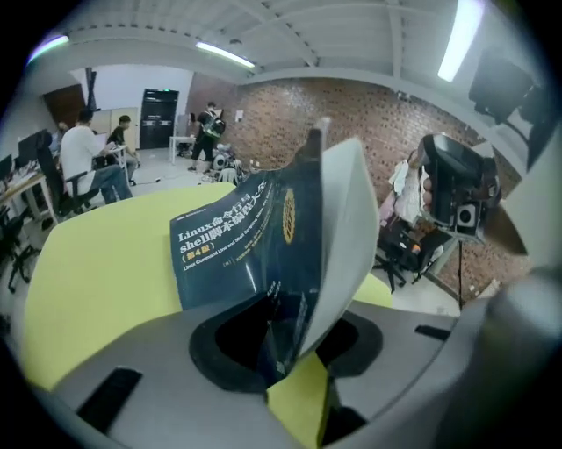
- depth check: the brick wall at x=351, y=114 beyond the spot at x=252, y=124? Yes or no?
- No
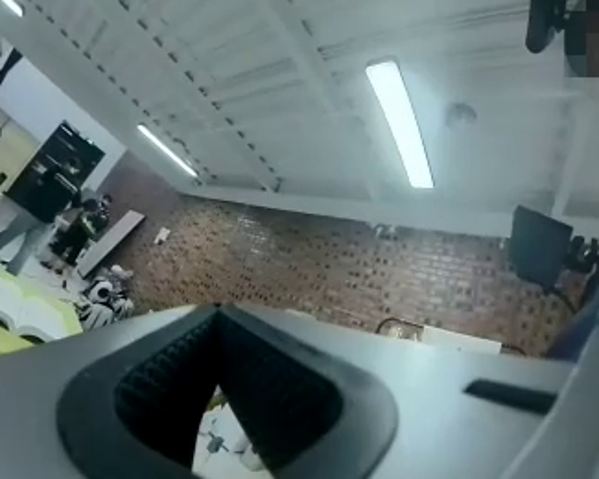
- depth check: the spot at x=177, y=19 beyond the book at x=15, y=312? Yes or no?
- Yes
